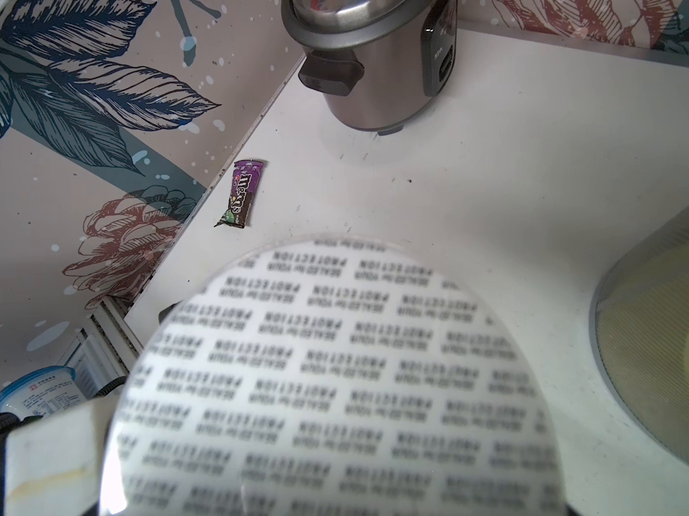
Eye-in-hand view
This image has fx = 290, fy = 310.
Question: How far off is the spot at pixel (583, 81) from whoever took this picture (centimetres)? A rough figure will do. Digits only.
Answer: 39

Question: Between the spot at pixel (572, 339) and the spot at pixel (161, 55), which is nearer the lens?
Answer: spot at pixel (572, 339)

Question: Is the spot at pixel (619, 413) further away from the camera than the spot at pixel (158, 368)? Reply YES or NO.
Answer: YES

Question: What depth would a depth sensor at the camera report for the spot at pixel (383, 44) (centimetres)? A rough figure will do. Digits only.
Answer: 31

